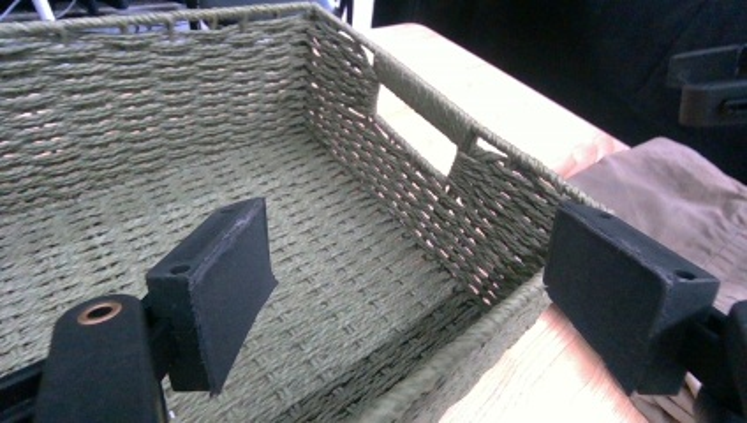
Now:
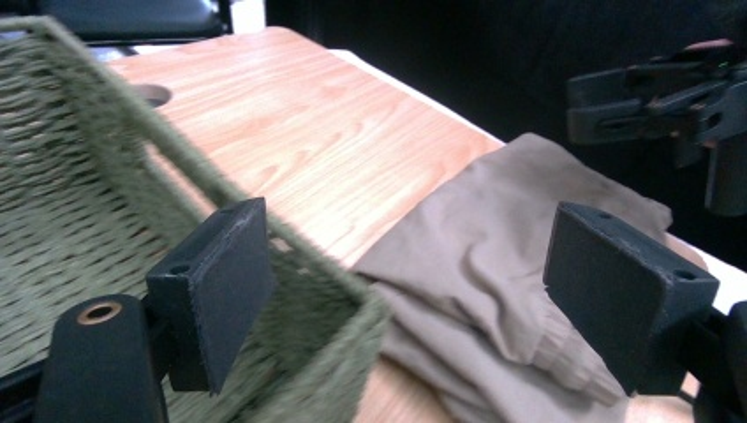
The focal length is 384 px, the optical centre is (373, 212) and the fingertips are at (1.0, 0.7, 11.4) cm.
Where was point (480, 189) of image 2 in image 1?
[616, 181]
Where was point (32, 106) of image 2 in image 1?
[286, 68]
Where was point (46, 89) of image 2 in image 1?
[297, 56]
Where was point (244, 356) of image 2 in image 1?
[429, 276]
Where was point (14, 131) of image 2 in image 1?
[270, 85]
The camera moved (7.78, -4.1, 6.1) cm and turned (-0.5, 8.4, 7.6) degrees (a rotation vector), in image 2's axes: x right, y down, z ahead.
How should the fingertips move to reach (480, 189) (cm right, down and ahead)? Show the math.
In image 1: (616, 181)
Lens distortion: small
With the camera's turn undone = (616, 181) rotated by (0.5, -8.4, -7.6) degrees = (538, 154)
Shift in x = 538 - 480 = 58 px
Pixels from centre = 538 - 373 = 165 px
Depth = (focal length * move right - pixels from centre * move ahead) / shift = (384 * 7.78 - 165 * 6.1) / 58 = (2987.52 - 1006.5) / 58 = 1981.02 / 58 = 34.2 cm
Right of the camera = (x - centre x) * depth / focal length = (480 - 373) * 34.2 / 384 = 9.5 cm
Down from the camera = (y - centre y) * depth / focal length = (189 - 212) * 34.2 / 384 = -2.0 cm
From the fingertips = (right, down, depth) - fingertips = (9.5, -2.0, 34.2) - (1.0, 0.7, 11.4) = (8.5, -2.7, 22.8) cm
Is that point where the fingertips would close? no
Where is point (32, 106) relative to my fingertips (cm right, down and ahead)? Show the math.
In image 1: (286, 68)
Lens distortion: small
With the camera's turn undone = (286, 68) rotated by (0.5, -8.4, -7.6) degrees = (204, 74)
Shift in x = 204 - 32 = 172 px
Pixels from centre = 204 - 373 = -169 px
Depth = (focal length * move right - pixels from centre * move ahead) / shift = (384 * 7.78 - (-169) * 6.1) / 172 = (2987.52 - (-1030.9)) / 172 = 4018.42 / 172 = 23.4 cm
Right of the camera: about -21.0 cm
Down from the camera: about -6.5 cm
From the fingertips = (right, down, depth) - fingertips = (-21.0, -6.5, 23.4) - (1.0, 0.7, 11.4) = (-22.0, -7.2, 12.0) cm
Is that point where the fingertips would close? no
